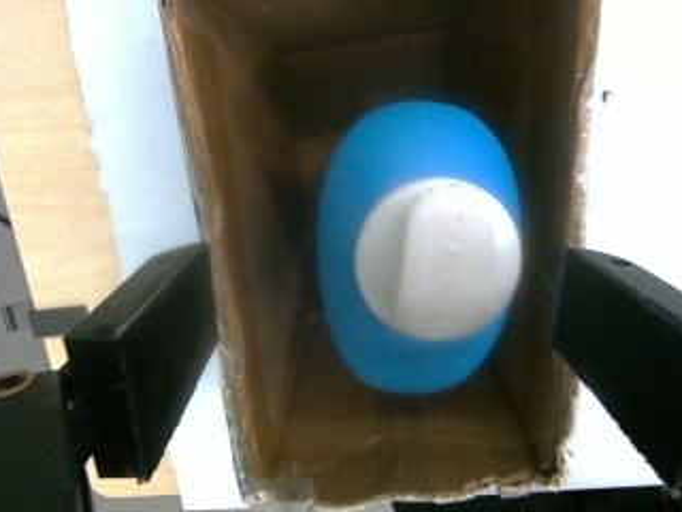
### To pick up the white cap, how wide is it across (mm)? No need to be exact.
Approximately 31 mm.

